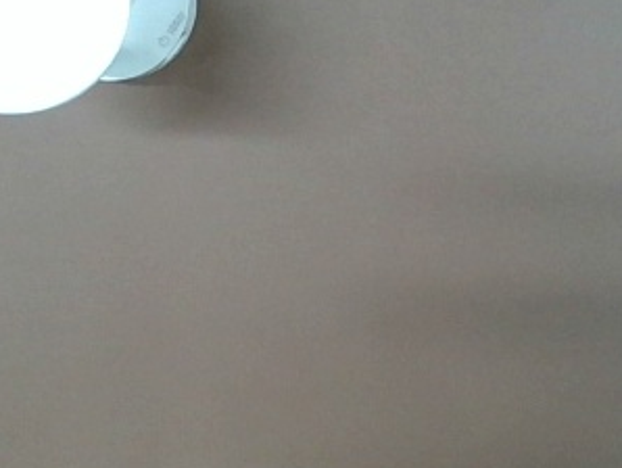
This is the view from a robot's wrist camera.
camera range to the point at [21, 274] (cm)	64
depth order the point at [172, 15] vs the point at [63, 377] - farther	point at [63, 377]
depth reading for the point at [575, 398] (cm)	66
spatial distance the point at [21, 274] to the point at [172, 15] (cm)	24
the point at [341, 314] observed depth (cm)	65
the point at [1, 448] camera range (cm)	67
the point at [86, 134] observed depth (cm)	62
